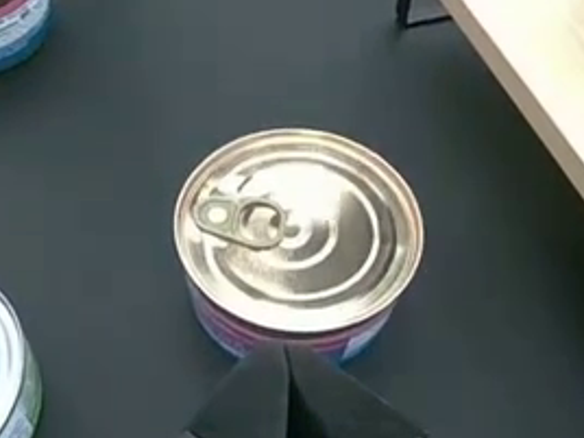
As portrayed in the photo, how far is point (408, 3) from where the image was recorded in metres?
0.374

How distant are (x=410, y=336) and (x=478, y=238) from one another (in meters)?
0.057

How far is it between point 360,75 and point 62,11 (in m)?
0.163

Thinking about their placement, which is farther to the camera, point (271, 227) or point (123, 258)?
point (123, 258)

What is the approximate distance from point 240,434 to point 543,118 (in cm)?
24.9

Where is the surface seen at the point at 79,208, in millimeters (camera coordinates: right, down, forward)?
(-92, -5, 296)

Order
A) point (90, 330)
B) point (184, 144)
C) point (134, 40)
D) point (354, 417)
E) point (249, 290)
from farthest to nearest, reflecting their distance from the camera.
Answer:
point (134, 40) > point (184, 144) > point (90, 330) > point (249, 290) > point (354, 417)

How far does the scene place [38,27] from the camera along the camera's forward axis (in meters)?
0.345

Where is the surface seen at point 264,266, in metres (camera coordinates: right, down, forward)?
(-0.010, 0.016, 0.237)

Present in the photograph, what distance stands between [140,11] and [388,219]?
203 millimetres

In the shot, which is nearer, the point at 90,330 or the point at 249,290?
the point at 249,290

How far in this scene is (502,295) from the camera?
28.7cm

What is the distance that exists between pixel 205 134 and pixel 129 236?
0.066 metres

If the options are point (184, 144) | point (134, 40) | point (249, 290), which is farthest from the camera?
point (134, 40)

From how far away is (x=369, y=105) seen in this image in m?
0.345

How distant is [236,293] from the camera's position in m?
0.230

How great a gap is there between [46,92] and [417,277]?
195mm

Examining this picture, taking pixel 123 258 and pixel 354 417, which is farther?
pixel 123 258

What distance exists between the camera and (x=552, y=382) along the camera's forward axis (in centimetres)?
26.6

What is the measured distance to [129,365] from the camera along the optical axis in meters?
0.256

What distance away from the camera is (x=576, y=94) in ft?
0.964

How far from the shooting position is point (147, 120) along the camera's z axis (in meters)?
0.329

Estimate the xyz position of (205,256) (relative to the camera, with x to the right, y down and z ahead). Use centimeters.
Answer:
(-3.0, 1.3, 23.7)
